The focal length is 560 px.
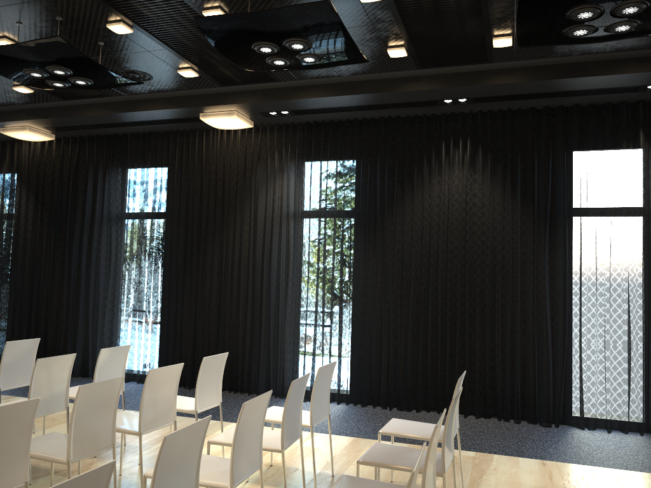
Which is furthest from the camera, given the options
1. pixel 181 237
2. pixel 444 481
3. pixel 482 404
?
pixel 181 237

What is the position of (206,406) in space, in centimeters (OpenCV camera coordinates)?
(-94, 128, 445)

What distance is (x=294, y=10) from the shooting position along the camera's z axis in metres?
3.87

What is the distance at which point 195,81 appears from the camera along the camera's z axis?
6333 mm

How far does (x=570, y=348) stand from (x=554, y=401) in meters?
0.59

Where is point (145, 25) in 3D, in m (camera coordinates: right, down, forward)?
(-1.60, -1.93, 5.00)

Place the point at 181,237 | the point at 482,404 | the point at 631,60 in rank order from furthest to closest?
the point at 181,237 → the point at 482,404 → the point at 631,60

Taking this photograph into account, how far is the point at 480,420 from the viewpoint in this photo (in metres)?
6.22

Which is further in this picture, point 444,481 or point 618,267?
point 618,267

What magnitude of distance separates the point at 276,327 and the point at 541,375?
3.08 meters

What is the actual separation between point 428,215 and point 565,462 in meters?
2.96

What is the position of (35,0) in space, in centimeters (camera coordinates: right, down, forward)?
(-234, -197, 455)

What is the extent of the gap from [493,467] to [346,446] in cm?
128

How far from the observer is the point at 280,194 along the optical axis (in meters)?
7.25

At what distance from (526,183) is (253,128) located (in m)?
3.43

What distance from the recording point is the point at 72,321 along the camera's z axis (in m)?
8.05

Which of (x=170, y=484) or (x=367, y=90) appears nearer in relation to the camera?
(x=170, y=484)

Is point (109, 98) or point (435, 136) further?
point (109, 98)

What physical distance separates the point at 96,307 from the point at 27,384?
275cm

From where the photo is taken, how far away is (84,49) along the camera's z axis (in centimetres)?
553

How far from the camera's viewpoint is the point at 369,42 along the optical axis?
16.9 feet

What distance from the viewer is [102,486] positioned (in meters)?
1.85

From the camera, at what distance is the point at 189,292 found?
7405 millimetres
